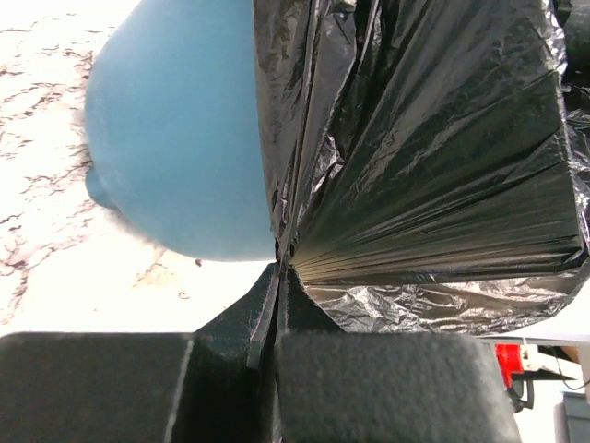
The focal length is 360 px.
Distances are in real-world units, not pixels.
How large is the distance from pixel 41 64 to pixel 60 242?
0.409ft

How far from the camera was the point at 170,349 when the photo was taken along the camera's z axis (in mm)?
32

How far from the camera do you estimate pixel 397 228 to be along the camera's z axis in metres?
0.127

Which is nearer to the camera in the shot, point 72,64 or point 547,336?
point 72,64

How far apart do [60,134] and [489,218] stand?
27.3 centimetres

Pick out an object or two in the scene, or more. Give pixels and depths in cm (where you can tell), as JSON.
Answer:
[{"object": "bag", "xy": [433, 148], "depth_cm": 11.0}, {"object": "teal trash bin", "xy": [175, 138]}]

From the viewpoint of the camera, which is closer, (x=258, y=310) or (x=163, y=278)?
(x=258, y=310)

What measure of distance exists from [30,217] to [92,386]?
253 mm

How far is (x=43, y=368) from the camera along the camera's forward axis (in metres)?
0.031

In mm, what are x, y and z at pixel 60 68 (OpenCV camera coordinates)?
(-171, -113, 257)

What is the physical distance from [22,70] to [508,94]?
287mm

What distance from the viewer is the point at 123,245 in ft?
0.906

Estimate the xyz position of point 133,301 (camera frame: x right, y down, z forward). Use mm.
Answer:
(-127, 58, 276)

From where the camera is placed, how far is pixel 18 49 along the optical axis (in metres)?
0.238

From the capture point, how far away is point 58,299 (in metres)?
0.235

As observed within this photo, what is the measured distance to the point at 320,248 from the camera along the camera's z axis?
0.444ft

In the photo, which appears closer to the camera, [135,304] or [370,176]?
[370,176]

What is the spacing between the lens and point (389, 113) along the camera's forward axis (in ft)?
0.356
